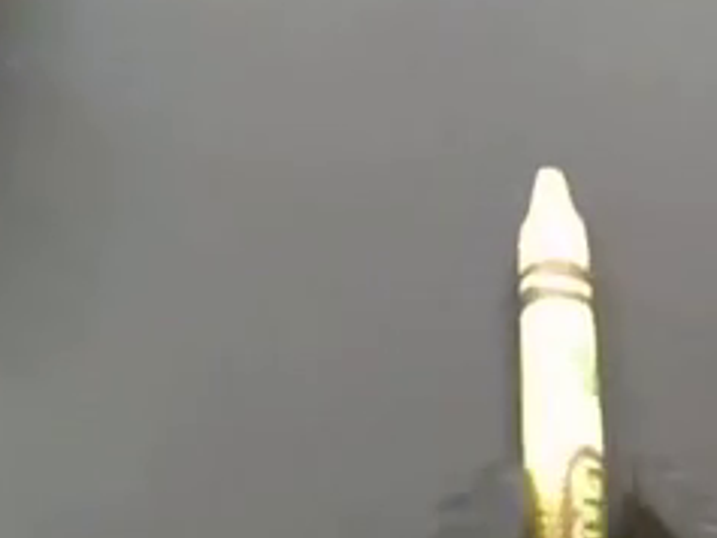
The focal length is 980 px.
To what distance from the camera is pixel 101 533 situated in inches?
4.58

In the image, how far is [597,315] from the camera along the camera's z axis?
0.123 metres

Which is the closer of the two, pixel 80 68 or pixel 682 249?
pixel 682 249

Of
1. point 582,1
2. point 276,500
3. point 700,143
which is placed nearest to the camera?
point 276,500

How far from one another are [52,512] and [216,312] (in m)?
0.032

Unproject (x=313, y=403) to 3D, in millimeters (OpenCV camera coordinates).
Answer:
(-5, 17, 123)

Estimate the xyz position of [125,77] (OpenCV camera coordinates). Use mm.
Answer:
(-36, -30, 165)

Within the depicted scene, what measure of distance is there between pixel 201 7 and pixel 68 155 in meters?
0.036

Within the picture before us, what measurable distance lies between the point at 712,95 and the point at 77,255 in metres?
0.094

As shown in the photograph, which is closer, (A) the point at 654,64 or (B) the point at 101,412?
(B) the point at 101,412

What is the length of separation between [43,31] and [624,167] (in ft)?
0.327

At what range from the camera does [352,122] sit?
0.497ft

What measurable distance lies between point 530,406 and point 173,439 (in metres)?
0.044

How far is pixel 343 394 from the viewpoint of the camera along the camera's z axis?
122 mm

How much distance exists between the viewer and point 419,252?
13.4 centimetres

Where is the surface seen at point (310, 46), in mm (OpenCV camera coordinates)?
(-7, -35, 163)

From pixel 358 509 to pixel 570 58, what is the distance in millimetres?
79

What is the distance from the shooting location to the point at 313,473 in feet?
0.383

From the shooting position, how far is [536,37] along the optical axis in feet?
0.515

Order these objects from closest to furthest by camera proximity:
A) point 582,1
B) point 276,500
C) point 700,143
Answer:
1. point 276,500
2. point 700,143
3. point 582,1

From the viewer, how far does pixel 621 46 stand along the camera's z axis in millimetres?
153

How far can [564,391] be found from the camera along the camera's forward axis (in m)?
0.110

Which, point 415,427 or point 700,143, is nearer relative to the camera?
point 415,427
